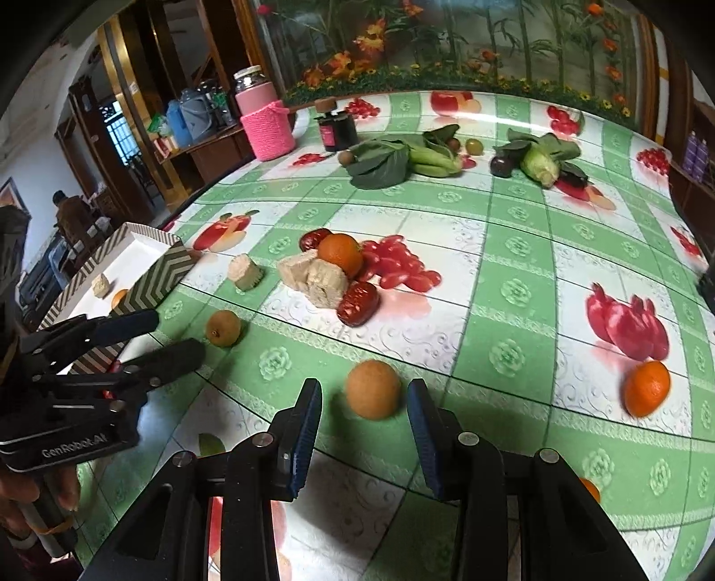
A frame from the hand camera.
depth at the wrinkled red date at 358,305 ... 6 inches.
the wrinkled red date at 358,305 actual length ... 1 inch.
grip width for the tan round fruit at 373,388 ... 1 inch.
